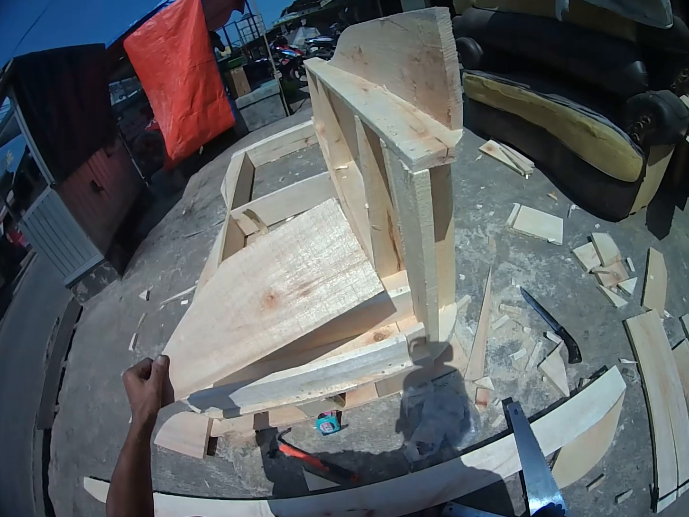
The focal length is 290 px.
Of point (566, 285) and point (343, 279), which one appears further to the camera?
point (566, 285)

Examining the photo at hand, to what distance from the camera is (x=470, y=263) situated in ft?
2.890

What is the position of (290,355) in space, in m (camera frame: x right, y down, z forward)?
(-0.127, 0.224, 0.642)

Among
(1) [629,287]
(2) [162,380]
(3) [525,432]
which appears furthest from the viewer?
(1) [629,287]

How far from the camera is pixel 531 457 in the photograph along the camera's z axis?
43.0 cm

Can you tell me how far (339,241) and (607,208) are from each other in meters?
1.101

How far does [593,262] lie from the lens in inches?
27.74

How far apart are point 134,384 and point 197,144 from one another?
2.466m

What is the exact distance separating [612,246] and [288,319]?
1031 mm

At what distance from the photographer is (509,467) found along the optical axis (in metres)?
0.434

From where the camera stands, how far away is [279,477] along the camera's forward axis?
591 millimetres

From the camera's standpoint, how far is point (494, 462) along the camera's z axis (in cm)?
45.8

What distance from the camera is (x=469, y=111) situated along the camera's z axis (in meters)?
1.387

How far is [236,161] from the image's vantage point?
1.681 metres

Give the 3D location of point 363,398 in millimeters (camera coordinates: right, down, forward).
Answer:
(44, 349, 669)

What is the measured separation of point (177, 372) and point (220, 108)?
2.511m

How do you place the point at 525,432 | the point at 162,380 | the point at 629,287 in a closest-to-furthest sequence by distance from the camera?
the point at 162,380
the point at 525,432
the point at 629,287

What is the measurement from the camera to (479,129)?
54.29 inches

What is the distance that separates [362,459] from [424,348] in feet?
1.088

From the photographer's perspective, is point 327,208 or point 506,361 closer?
point 327,208

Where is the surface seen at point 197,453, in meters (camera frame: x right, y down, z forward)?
(-0.436, 0.565, 0.625)

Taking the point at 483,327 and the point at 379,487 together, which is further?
the point at 483,327

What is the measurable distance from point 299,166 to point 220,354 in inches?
58.24
